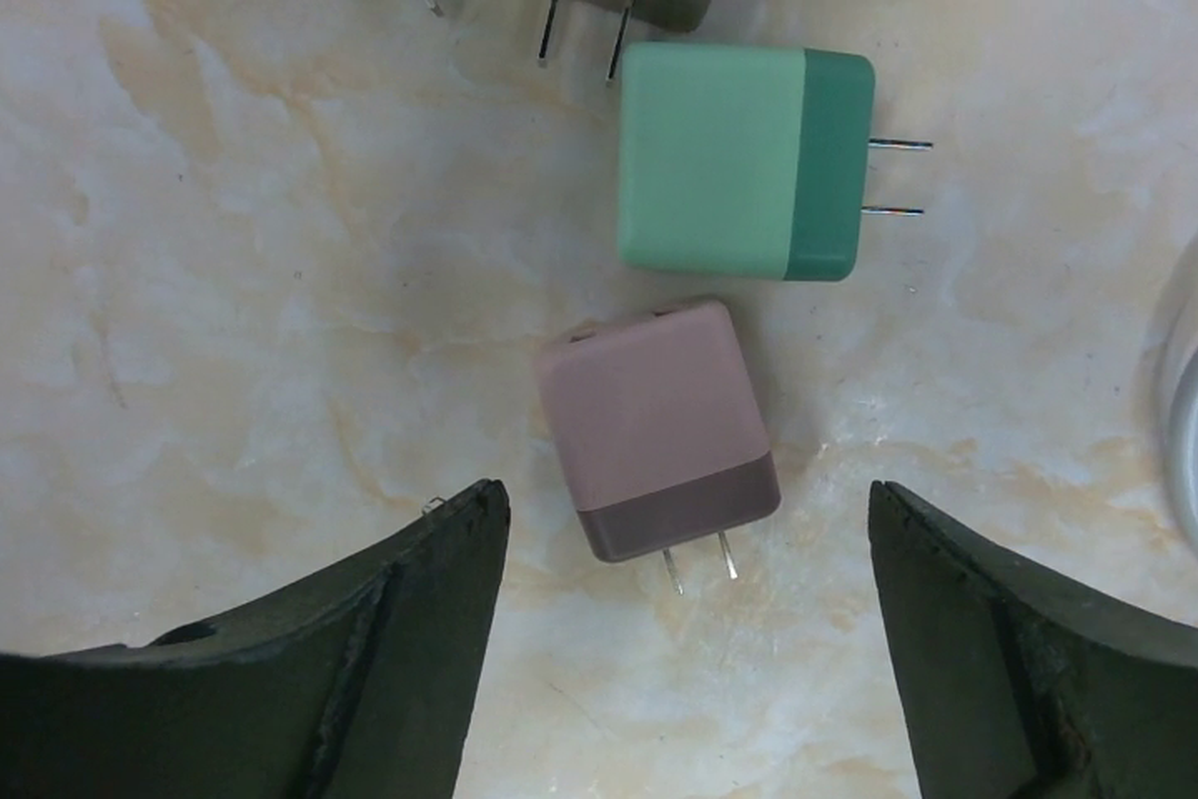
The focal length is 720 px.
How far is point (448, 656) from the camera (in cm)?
11.1
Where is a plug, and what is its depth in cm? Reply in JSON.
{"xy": [747, 117], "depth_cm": 12.6}
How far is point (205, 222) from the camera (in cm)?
14.6
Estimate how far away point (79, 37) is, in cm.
13.6
